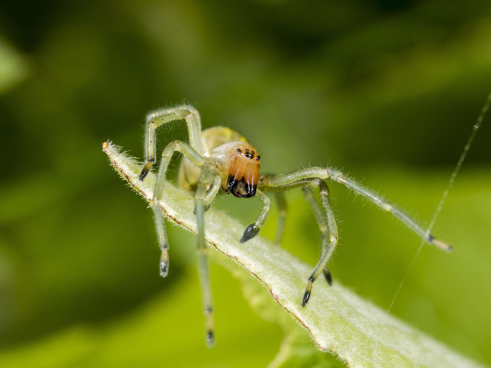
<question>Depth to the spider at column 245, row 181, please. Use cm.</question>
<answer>4.3 centimetres</answer>
